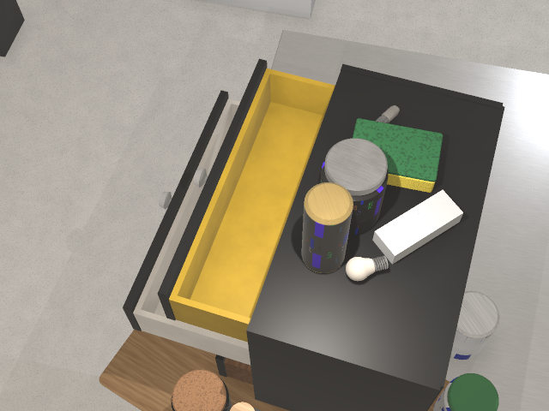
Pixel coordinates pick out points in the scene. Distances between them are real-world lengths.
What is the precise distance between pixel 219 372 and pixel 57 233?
1099 millimetres

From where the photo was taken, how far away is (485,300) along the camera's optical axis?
1.10 meters

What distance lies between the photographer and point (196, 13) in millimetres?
2485

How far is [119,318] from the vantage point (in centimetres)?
195.9

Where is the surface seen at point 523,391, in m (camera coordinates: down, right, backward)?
(0.287, 0.383, -1.142)

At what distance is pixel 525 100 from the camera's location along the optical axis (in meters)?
1.41

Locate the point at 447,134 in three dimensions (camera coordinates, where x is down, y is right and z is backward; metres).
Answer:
(-0.097, 0.233, -1.002)

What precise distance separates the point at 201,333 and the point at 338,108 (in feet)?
1.18

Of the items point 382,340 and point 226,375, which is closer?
point 382,340

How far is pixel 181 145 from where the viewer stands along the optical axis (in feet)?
7.31

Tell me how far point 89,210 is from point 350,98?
4.164 ft

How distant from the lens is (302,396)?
1036 millimetres

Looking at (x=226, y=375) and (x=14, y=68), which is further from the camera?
(x=14, y=68)

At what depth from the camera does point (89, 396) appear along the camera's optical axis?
6.104 ft

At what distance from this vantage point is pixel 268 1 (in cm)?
243.8

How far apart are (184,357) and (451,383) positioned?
41.2 cm

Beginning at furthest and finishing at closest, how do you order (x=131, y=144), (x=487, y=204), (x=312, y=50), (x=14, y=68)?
(x=14, y=68)
(x=131, y=144)
(x=312, y=50)
(x=487, y=204)
